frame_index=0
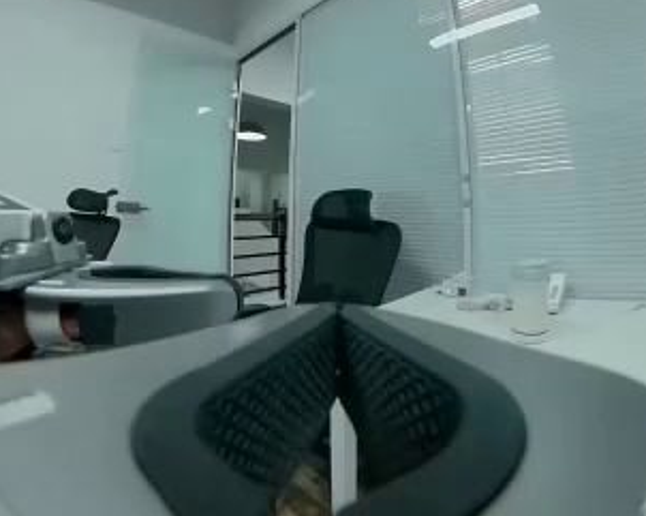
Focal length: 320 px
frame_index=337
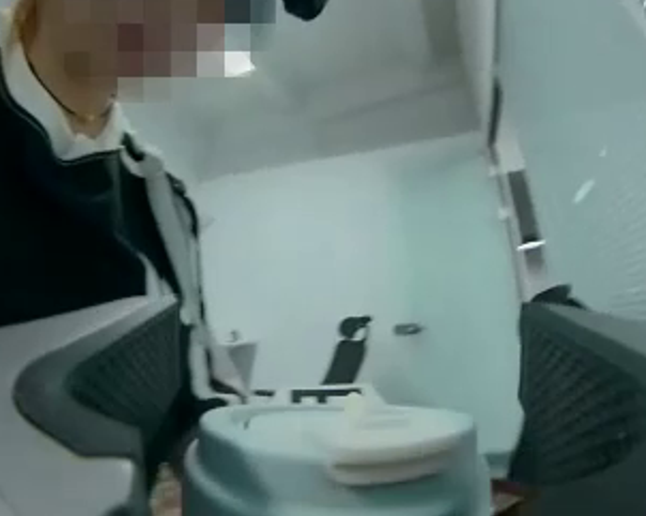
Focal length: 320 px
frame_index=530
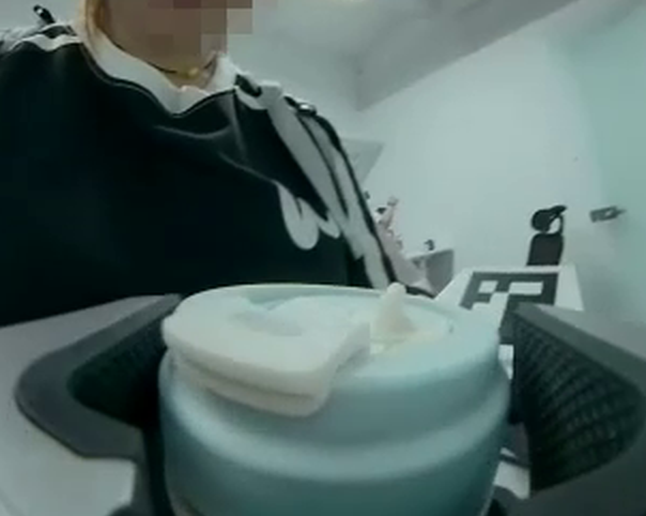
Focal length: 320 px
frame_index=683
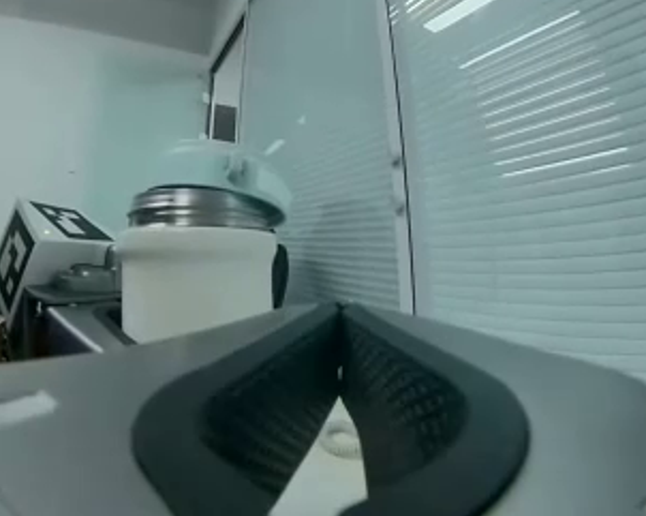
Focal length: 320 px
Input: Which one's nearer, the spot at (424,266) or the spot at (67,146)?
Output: the spot at (424,266)
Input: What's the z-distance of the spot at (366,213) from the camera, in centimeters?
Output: ~74.5 centimeters
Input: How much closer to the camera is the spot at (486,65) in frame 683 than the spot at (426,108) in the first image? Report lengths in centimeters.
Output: 79.1 centimeters
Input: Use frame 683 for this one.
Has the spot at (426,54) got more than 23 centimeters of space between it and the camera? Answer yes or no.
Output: yes
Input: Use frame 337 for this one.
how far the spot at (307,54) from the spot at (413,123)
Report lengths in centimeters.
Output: ~123.6 centimeters
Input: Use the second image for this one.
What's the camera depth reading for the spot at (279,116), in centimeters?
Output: ~331.5 centimeters
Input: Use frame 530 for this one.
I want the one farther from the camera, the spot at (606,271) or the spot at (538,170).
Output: the spot at (538,170)
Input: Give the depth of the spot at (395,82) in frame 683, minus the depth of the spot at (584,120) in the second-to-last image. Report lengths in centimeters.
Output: -103.3 centimeters
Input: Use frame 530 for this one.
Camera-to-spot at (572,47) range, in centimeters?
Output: ~156.0 centimeters
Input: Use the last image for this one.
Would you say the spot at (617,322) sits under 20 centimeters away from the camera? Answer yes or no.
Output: no
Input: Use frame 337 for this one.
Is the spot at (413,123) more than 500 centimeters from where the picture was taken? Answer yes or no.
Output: no
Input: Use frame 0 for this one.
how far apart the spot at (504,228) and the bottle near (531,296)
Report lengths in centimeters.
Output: ~50.6 centimeters
